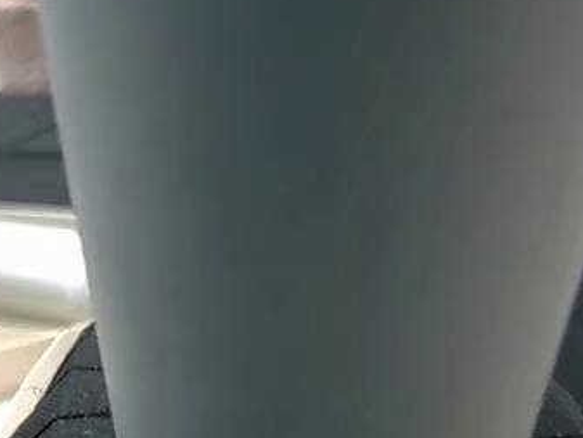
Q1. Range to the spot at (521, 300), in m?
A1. 0.055 metres

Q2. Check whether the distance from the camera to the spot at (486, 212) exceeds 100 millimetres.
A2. nope

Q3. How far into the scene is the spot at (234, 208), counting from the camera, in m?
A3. 0.047 metres

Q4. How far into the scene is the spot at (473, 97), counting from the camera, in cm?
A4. 4.5 centimetres

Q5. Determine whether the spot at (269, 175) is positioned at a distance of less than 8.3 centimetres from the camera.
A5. yep

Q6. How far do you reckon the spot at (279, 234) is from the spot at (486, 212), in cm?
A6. 1.4 centimetres

